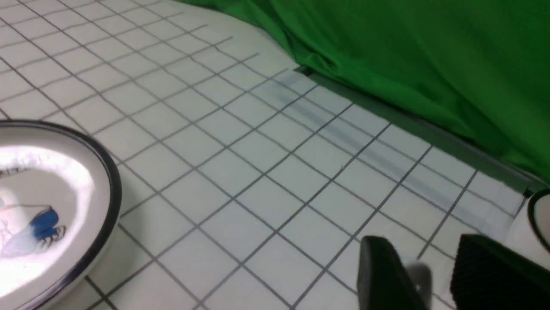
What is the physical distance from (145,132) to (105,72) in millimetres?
109

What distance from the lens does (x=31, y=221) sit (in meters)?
0.280

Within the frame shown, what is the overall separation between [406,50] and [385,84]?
0.041 meters

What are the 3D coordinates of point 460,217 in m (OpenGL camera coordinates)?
(0.154, -0.048, -0.339)

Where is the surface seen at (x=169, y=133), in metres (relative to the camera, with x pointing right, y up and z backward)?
(-0.108, 0.028, -0.370)

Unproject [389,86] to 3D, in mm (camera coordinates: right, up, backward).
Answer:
(119, 85, -437)

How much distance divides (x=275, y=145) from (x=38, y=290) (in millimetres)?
218

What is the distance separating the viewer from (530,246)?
0.781 ft

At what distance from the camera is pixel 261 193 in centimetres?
33.2

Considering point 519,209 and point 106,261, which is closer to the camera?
point 106,261

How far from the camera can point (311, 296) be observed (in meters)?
0.272

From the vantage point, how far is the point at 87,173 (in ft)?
1.013

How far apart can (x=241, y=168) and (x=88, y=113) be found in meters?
0.161

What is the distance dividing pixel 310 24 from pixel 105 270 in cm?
36.6

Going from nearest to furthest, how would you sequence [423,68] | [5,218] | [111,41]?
1. [5,218]
2. [423,68]
3. [111,41]

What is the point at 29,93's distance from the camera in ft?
1.269

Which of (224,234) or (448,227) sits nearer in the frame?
(224,234)

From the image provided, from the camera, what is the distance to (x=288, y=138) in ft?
1.262

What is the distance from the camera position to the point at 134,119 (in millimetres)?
378

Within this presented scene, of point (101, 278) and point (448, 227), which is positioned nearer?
point (101, 278)

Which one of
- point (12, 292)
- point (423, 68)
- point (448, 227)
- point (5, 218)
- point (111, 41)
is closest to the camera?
point (12, 292)

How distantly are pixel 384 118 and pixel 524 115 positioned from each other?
0.129 meters

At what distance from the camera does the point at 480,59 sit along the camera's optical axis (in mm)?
377
